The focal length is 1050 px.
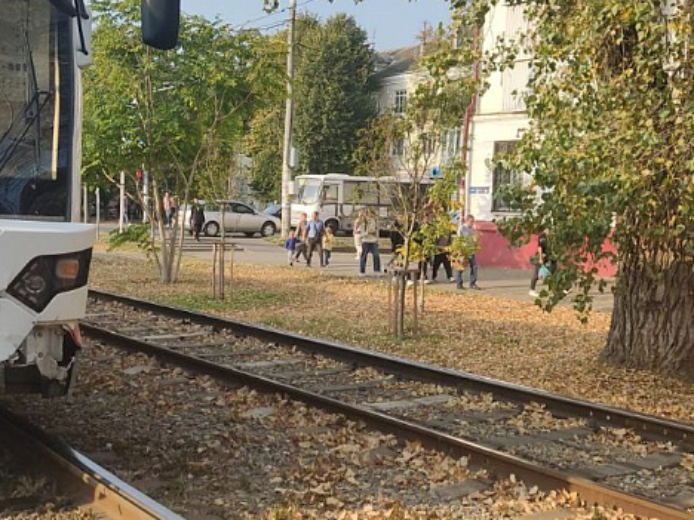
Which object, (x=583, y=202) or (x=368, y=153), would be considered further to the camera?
(x=368, y=153)

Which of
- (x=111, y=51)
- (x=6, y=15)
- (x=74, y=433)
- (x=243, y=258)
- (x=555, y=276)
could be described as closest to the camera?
(x=6, y=15)

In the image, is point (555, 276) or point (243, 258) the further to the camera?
point (243, 258)

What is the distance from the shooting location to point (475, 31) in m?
10.5

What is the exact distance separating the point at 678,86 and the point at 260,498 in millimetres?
4435

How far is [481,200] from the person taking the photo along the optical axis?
27845 millimetres

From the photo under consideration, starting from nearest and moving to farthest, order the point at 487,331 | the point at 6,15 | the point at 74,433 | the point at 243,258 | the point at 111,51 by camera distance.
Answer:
the point at 6,15 → the point at 74,433 → the point at 487,331 → the point at 111,51 → the point at 243,258

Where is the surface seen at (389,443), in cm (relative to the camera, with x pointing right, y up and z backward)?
(30, -131, -750)

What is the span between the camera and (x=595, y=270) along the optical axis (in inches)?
360

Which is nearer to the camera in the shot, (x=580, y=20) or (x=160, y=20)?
(x=160, y=20)

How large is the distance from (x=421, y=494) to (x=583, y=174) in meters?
3.21

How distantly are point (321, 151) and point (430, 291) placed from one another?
131 ft

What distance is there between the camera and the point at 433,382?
32.7ft

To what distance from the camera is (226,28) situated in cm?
1933

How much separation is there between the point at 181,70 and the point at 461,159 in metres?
9.66

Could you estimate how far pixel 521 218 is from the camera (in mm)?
9054

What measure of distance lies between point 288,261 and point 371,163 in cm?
428

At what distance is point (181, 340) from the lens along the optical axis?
12170 mm

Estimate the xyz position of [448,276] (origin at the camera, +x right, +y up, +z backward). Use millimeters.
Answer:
(2289, -374, -24187)

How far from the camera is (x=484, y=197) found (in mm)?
27790

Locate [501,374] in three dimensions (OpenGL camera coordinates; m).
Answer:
(1.58, -1.17, -10.94)

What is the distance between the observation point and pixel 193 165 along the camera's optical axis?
20.1 metres

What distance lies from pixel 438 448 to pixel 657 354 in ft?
14.3
